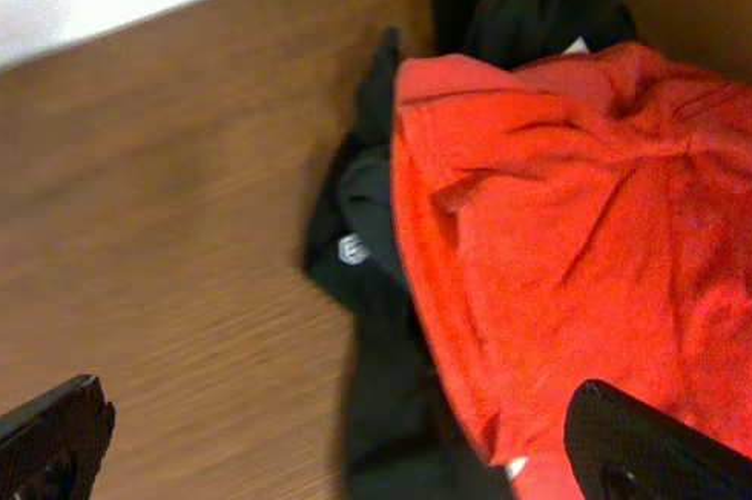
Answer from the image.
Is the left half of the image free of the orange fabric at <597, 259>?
yes

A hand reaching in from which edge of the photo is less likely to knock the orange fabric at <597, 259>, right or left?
left

